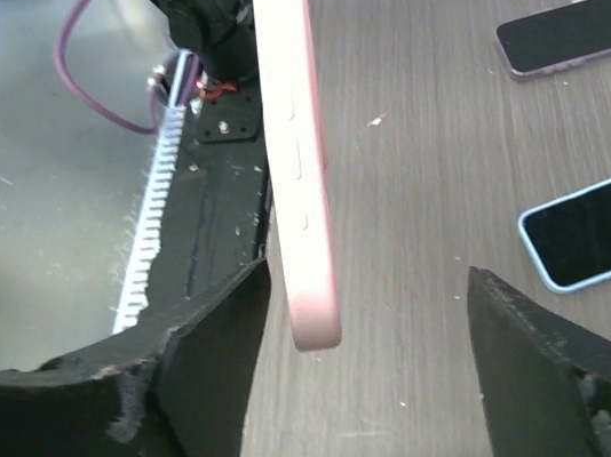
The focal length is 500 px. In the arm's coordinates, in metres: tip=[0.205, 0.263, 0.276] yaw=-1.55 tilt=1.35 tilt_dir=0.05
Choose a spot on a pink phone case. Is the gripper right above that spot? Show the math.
Pink phone case: pixel (283, 25)
Spot straight below the gripper: (365, 276)
Gap right in the picture ≈ -0.011 m
Gap up in the picture ≈ 0.040 m
Picture right, in the arm's axes = (cos(yaw), sin(yaw)) = (cos(-1.55), sin(-1.55)) = (0.021, -1.000)
Picture up, in the arm's axes = (-sin(yaw), cos(yaw)) = (1.000, 0.021)
Move = gap right × picture right + gap up × picture up = -0.011 × (0.021, -1.000) + 0.040 × (1.000, 0.021) = (0.040, 0.012) m
Goal = tip + move = (0.205, 0.263) + (0.040, 0.012) = (0.245, 0.275) m
Length of the move = √(0.040² + 0.012²) = 0.042 m
Lined up (within 0.02 m)? 0.042 ≥ 0.02, so no
